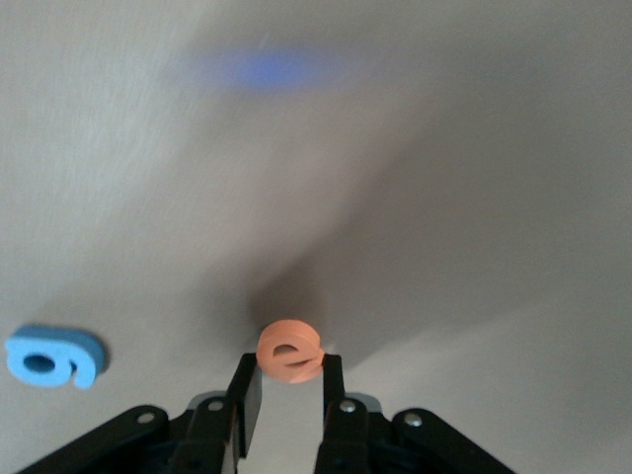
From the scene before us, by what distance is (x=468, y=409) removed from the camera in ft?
0.626

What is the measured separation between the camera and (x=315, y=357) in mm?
150

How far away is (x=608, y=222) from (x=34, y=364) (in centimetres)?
24.1

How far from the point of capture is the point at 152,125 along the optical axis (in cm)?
12.8

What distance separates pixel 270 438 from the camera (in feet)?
0.620

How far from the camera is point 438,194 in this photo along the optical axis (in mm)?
145

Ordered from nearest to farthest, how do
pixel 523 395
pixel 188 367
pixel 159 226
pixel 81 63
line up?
pixel 81 63
pixel 159 226
pixel 188 367
pixel 523 395

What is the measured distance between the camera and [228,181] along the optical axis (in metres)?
0.137

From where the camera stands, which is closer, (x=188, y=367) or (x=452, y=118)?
(x=452, y=118)

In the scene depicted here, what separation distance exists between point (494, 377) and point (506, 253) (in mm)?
67

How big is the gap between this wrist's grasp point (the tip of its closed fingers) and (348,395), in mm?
38

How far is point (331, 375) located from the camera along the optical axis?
0.138 meters

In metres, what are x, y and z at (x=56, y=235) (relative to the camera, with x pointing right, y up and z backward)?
(-0.097, 0.001, -0.141)

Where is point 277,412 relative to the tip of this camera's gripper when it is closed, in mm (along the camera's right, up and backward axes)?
(-9, -24, -19)

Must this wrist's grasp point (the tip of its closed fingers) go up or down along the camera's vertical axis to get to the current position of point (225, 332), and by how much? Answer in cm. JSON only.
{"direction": "up", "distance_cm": 2.0}

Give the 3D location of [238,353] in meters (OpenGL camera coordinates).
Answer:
(-0.035, -0.050, -0.167)

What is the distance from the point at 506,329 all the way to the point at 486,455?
0.295 feet

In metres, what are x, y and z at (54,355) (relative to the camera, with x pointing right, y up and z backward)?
(-0.105, -0.047, -0.151)

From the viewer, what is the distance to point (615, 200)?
0.151 m

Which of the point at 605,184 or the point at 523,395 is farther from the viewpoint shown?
the point at 523,395

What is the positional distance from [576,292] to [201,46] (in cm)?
17.9

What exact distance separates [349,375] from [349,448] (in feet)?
0.281

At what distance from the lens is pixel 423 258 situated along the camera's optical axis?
0.155 m

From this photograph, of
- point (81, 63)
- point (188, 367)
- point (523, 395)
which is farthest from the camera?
point (523, 395)

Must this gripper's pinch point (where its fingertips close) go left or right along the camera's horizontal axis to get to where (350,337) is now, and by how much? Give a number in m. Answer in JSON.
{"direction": "right", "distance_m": 0.025}

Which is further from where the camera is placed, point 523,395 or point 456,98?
point 523,395

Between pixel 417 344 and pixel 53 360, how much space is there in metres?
0.155
